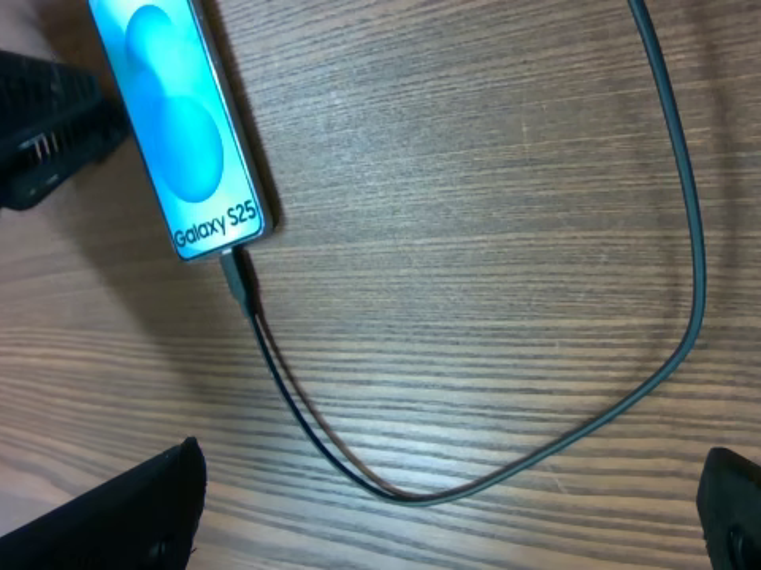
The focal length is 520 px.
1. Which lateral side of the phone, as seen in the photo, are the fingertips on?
right
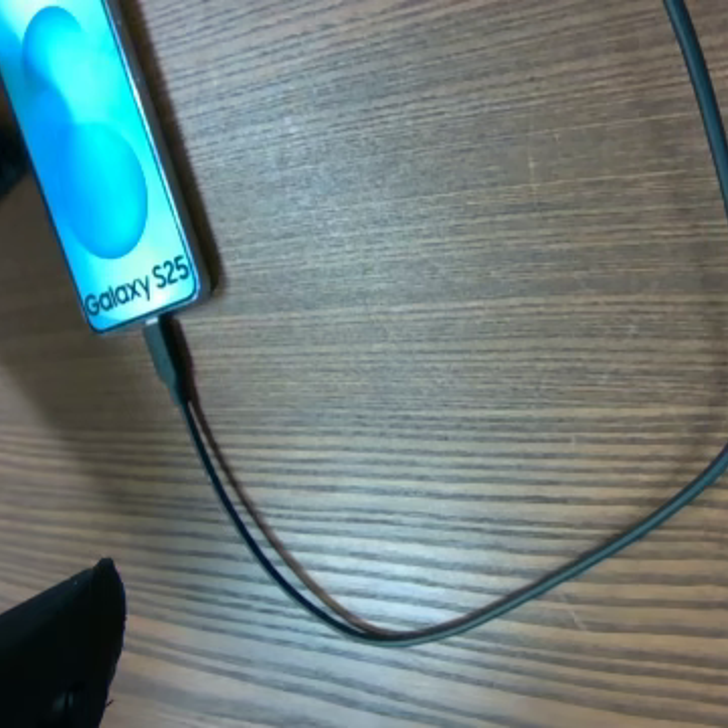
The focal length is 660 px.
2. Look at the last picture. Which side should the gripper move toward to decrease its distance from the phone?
left
